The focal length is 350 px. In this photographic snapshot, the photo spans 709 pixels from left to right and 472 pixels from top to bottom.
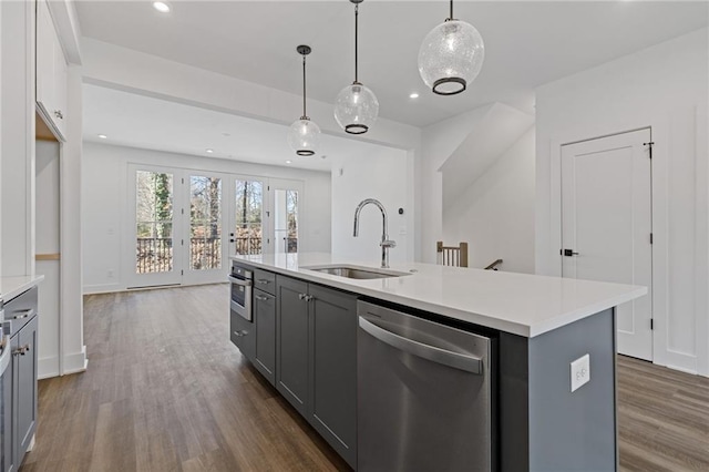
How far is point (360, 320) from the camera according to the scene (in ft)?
4.60

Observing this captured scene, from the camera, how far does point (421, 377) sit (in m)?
1.14

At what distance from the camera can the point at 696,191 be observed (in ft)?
8.80

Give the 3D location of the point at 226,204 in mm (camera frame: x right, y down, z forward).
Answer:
(-2704, -667, 7348)

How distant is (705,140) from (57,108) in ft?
15.4

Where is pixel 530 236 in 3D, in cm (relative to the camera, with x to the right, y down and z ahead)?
(276, 1, 547)

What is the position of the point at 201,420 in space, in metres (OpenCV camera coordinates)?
(-0.89, 1.07, 2.02)

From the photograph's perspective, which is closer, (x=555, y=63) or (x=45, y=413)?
(x=45, y=413)

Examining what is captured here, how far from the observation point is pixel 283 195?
815 centimetres

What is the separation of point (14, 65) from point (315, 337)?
80.3 inches

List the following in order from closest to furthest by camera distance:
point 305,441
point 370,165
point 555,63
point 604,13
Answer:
point 305,441, point 604,13, point 555,63, point 370,165

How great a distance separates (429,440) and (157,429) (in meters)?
1.61

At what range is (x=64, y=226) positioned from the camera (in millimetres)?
2697

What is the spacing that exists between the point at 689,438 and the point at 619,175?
2.16m

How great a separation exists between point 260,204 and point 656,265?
6.81 metres

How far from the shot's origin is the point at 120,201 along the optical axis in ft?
20.5

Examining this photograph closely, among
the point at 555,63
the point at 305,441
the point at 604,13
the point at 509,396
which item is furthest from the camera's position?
the point at 555,63

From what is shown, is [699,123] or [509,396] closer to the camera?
[509,396]

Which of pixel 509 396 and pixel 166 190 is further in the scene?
pixel 166 190

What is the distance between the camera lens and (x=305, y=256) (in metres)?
2.99

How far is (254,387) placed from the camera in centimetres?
245

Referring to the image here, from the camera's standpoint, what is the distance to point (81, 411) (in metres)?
2.12

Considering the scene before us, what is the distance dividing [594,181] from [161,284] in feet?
22.9
